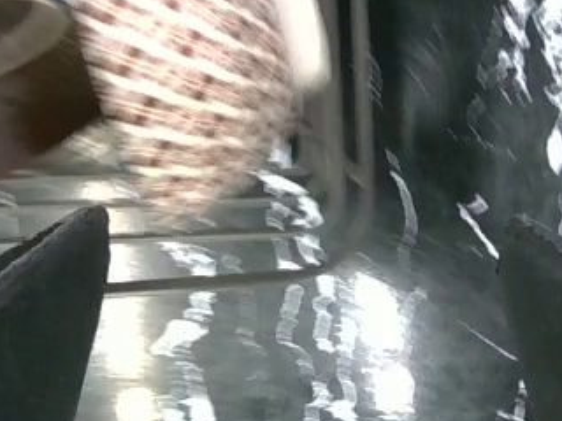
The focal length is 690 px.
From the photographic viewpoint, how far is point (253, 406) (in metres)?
0.322

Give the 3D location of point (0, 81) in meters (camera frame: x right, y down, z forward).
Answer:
(-0.074, -0.034, 0.182)

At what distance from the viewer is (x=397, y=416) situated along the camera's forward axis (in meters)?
0.317

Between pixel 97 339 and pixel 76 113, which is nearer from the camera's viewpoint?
pixel 76 113

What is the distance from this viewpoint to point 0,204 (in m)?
0.312

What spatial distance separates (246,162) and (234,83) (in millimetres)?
27

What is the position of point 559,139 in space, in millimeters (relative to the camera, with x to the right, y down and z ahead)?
(118, -30, 285)

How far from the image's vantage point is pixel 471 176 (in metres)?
0.292

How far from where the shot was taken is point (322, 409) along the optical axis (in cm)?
31.9

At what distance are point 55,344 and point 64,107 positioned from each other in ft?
0.284

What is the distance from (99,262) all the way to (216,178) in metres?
0.050

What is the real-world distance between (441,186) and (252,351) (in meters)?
0.112

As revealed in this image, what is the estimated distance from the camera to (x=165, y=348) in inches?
12.57

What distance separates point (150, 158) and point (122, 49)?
28 mm

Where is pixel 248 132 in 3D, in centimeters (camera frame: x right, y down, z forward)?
(-0.9, -2.1, 18.7)

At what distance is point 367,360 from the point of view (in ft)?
1.025

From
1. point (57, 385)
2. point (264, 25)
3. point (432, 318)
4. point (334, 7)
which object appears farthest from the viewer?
point (432, 318)

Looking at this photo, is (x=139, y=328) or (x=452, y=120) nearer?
(x=452, y=120)

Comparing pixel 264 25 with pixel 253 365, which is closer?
pixel 264 25

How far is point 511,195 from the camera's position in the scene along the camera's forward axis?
0.292m

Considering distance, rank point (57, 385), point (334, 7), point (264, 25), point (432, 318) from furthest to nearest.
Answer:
point (432, 318) > point (334, 7) > point (264, 25) > point (57, 385)

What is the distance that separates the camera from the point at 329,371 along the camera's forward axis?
0.315 meters
